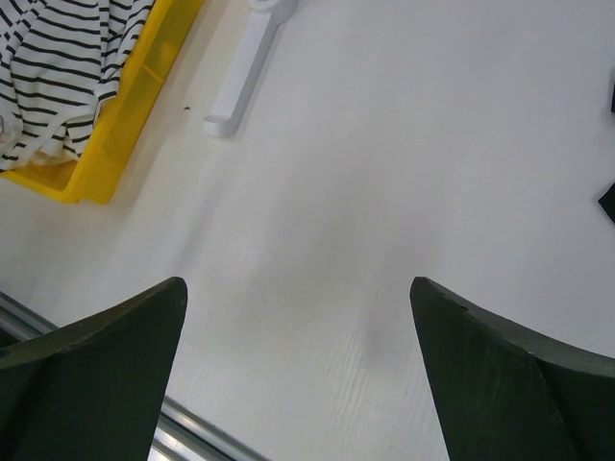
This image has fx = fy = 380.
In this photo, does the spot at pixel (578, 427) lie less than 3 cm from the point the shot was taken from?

no

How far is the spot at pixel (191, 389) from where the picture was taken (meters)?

0.373

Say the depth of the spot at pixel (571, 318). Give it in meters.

0.287

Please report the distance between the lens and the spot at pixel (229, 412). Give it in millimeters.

355

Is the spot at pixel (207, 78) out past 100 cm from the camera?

no

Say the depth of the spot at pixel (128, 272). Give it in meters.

0.434

